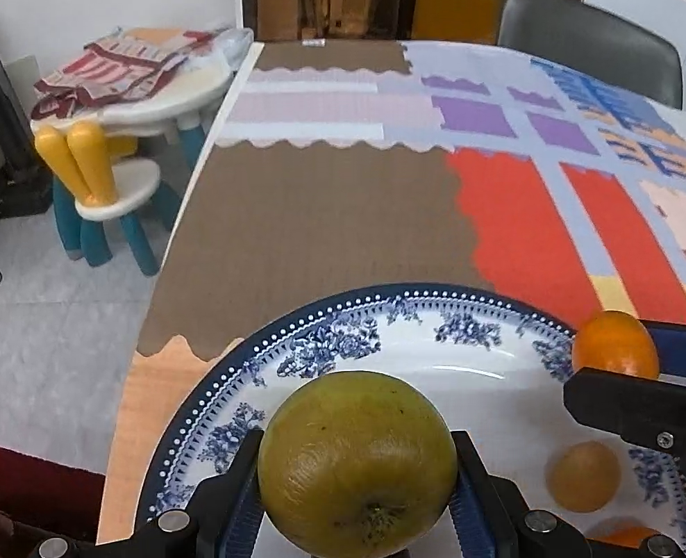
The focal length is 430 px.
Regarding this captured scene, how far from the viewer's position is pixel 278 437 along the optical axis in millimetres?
84

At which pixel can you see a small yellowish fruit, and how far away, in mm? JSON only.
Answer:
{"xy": [584, 475], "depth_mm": 123}

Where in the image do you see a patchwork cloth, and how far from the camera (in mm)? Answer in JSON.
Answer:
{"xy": [535, 208], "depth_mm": 257}

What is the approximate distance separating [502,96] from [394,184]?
0.699 feet

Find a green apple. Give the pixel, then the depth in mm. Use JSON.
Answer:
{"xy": [358, 466], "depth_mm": 77}

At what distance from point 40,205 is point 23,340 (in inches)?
24.44

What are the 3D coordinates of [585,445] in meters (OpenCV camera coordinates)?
(0.091, 0.060, 0.131)

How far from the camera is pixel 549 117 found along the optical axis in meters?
0.36

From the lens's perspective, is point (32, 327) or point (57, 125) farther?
point (32, 327)

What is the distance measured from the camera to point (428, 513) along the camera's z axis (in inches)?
3.25

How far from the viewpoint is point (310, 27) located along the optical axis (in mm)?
1067

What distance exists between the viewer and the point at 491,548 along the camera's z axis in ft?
0.21

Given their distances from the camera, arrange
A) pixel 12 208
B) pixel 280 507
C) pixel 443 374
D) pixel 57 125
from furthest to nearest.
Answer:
1. pixel 12 208
2. pixel 57 125
3. pixel 443 374
4. pixel 280 507

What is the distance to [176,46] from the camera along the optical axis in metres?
1.05

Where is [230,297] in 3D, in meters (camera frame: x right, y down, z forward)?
(-0.053, 0.008, 0.196)

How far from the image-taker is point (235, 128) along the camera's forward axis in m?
0.30

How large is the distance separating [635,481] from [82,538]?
1.234ft

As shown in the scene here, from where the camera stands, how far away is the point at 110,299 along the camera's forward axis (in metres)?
1.10

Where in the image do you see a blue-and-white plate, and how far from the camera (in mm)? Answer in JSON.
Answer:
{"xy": [431, 312], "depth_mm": 181}

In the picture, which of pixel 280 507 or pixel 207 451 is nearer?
pixel 280 507

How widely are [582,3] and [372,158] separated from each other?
527mm
